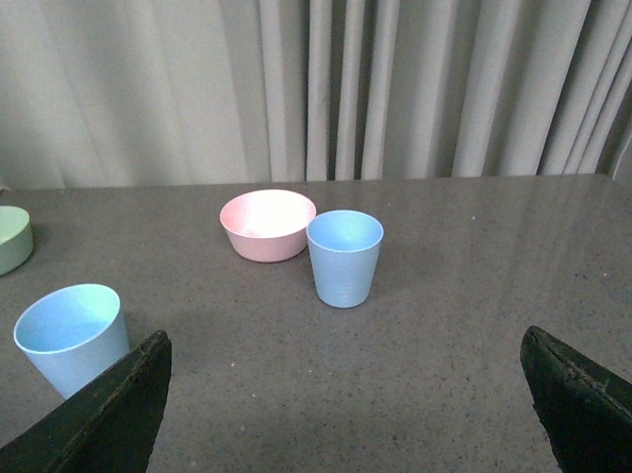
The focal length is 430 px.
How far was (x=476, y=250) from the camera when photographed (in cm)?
53.1

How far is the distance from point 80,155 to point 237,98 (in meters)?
0.28

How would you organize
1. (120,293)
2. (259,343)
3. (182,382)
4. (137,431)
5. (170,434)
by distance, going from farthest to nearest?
(120,293) → (259,343) → (182,382) → (170,434) → (137,431)

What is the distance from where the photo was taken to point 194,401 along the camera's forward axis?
0.35 metres

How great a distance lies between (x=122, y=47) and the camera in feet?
1.95

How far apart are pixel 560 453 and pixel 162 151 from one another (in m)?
0.70

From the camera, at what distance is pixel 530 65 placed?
0.63 m

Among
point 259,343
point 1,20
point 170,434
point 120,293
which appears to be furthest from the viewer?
point 1,20

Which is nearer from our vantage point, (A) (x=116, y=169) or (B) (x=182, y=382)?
(B) (x=182, y=382)

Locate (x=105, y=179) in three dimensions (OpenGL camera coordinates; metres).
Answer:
(-0.352, 0.096, -0.703)

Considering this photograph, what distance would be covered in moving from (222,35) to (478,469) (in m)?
0.57

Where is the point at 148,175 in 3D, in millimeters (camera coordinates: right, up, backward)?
(-284, 103, -714)

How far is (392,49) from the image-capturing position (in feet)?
1.92

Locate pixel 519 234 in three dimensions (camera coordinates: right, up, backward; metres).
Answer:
(0.271, 0.003, -0.565)

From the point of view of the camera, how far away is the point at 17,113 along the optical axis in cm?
64.5

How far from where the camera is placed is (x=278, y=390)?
35.6cm

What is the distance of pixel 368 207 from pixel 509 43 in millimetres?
296

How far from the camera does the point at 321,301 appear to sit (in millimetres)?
453

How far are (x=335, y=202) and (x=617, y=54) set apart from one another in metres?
0.44

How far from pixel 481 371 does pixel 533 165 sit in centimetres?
46.3

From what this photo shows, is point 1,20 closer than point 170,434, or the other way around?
point 170,434

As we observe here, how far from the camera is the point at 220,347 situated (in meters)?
0.40

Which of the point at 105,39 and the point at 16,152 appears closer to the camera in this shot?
the point at 105,39
